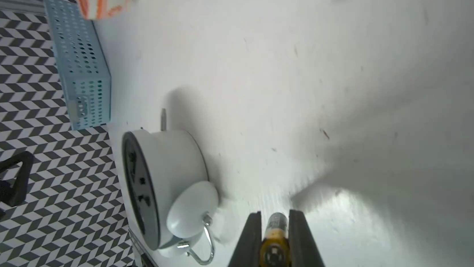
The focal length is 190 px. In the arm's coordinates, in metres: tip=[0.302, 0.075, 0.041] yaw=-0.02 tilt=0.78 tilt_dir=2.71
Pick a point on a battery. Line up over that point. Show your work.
Battery: pixel (275, 237)
Spot straight below the gripper: (279, 214)
Gap right in the image ≈ 0.014 m, ignoring height (the point only appears left of the landing spot because of the viewpoint)
Gap up in the image ≈ 0.009 m, ignoring height (the point only appears below the landing spot because of the viewpoint)
Image right, in the arm's axes = (cos(yaw), sin(yaw)) = (cos(-0.02), sin(-0.02)) = (1.000, -0.020)
Image up, in the arm's axes = (-sin(yaw), cos(yaw)) = (0.020, 1.000)
Move = gap right × image right + gap up × image up = 0.014 × (1.000, -0.020) + 0.009 × (0.020, 1.000) = (0.014, 0.009) m
New position = tip + move = (0.302, 0.075) + (0.014, 0.009) = (0.316, 0.084) m
Distance to move = √(0.014² + 0.009²) = 0.017 m
Lined up before moving (within 0.02 m)? 0.017 < 0.02, so yes
